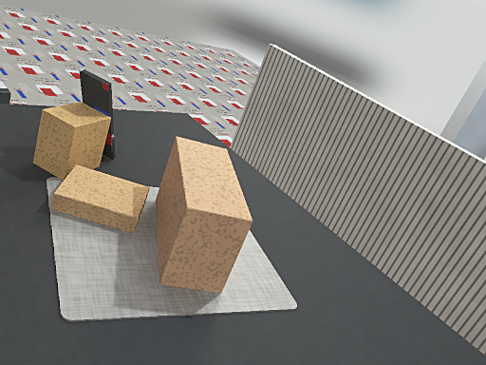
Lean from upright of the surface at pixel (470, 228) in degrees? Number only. 0
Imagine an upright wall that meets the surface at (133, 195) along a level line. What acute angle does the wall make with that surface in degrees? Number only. 90
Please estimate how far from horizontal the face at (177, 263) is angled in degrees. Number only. 90
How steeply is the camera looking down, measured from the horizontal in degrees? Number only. 25
